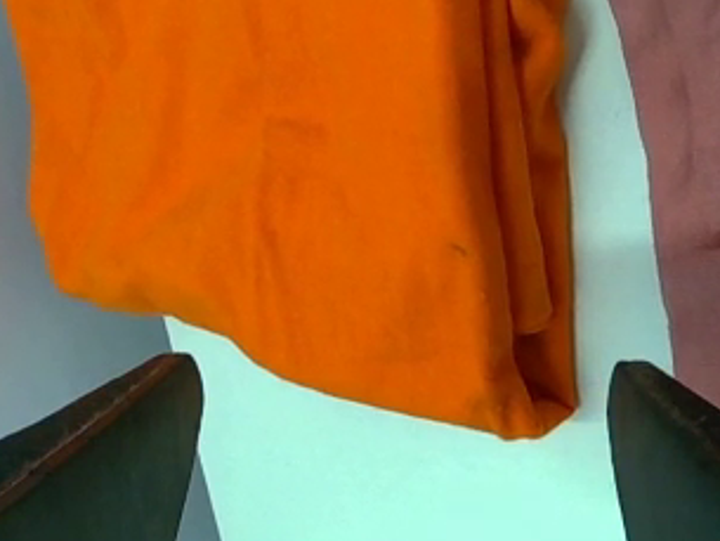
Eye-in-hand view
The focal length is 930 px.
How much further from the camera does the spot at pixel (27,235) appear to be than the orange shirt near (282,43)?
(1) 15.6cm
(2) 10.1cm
(1) 15.6cm
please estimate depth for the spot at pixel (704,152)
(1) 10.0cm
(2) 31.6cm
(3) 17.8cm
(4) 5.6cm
(3) 17.8cm
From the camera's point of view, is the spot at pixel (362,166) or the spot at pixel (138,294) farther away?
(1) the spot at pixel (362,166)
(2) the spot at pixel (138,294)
(2) the spot at pixel (138,294)
